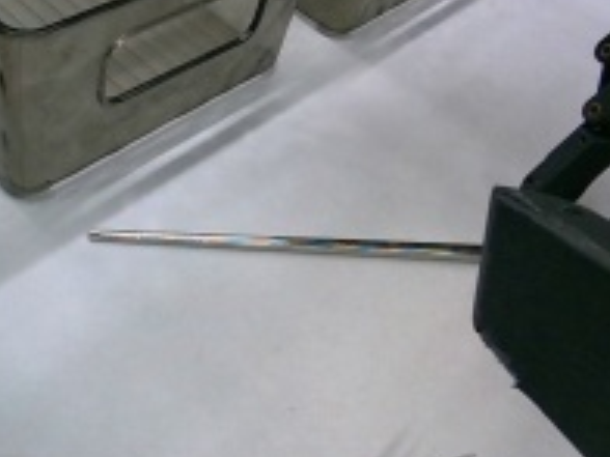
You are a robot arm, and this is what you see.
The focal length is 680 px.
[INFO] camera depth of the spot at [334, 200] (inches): 11.1
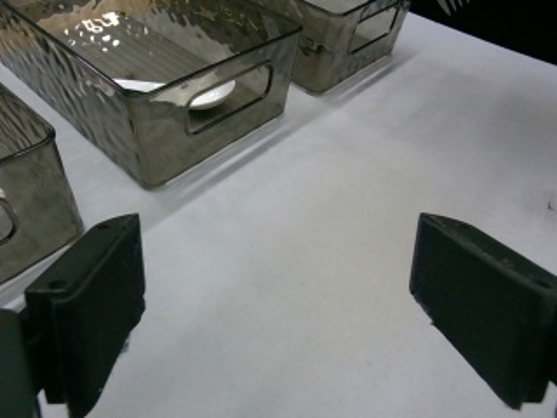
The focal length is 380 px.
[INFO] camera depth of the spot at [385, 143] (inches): 13.0
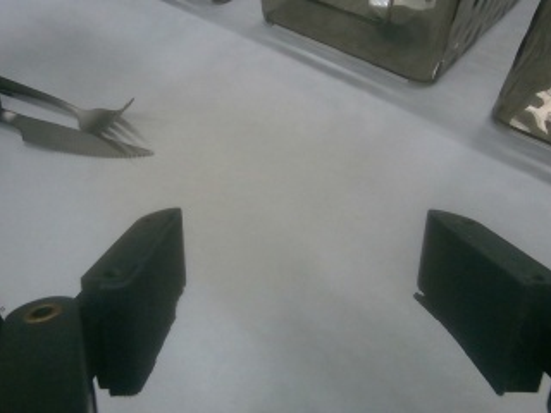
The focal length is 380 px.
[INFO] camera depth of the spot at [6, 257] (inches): 7.9
